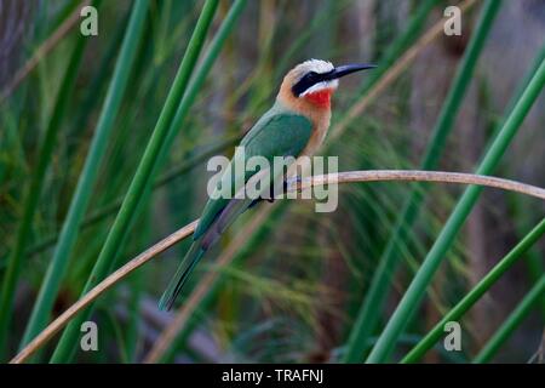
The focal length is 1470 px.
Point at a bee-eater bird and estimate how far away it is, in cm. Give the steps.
Position in the image: (268, 142)
Edge pixels: (159, 307), (348, 64)
Apparent span = √((348 − 159)² + (307 − 64)²) = 308 px
True span ≈ 20.8 cm
Distance = focal length × true span / apparent span = 1470 × 20.8 / 308 = 99.3 cm
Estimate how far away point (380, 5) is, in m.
1.314
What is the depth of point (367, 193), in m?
1.248
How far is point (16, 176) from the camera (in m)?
1.245
